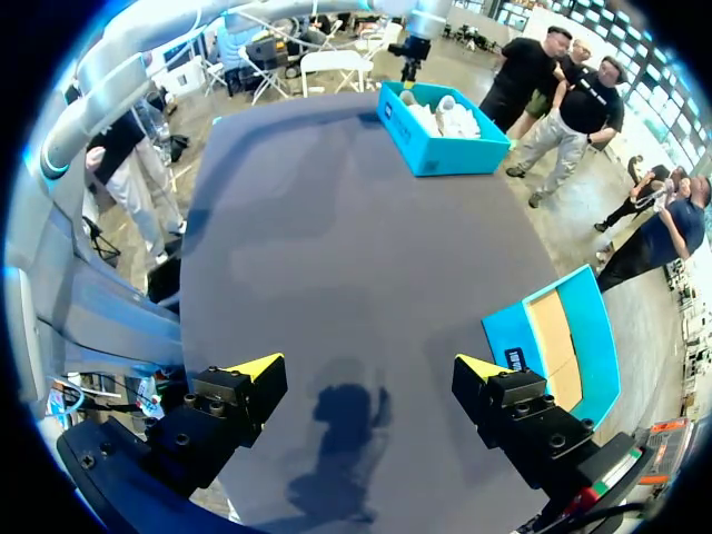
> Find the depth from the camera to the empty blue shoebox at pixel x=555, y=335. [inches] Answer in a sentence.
Looking through the camera, the empty blue shoebox at pixel x=555, y=335 is about 17.9 in away.
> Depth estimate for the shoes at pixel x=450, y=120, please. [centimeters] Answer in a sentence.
The shoes at pixel x=450, y=120 has a depth from the camera of 62.0 cm.
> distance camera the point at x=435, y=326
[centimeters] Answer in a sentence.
The estimated depth of the point at x=435, y=326 from the camera is 44.7 cm.
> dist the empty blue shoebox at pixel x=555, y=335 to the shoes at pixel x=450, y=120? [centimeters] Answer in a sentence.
The empty blue shoebox at pixel x=555, y=335 and the shoes at pixel x=450, y=120 sit about 71.8 cm from each other.
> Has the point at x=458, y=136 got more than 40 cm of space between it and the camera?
yes
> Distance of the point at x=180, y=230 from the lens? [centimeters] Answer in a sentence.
The point at x=180, y=230 has a depth from the camera of 124.1 cm.
